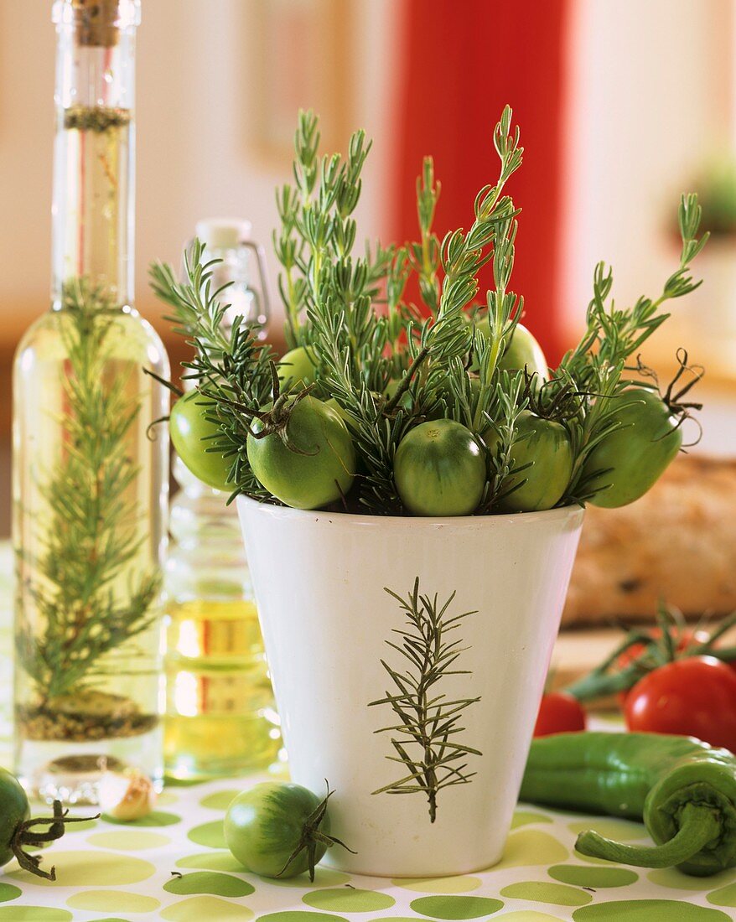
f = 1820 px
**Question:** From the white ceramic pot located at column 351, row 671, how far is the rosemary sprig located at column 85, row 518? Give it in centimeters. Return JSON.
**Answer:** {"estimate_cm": 18.2}

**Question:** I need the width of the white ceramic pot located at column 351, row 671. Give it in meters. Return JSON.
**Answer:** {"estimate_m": 0.132}

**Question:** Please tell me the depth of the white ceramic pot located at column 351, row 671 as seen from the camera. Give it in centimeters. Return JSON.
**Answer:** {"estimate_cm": 66.8}

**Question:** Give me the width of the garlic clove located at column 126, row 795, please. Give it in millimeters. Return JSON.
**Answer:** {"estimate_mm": 20}

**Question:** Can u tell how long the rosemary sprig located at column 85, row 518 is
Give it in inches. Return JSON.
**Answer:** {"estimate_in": 6.9}

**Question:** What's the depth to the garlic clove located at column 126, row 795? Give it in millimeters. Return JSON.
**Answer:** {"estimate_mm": 740}

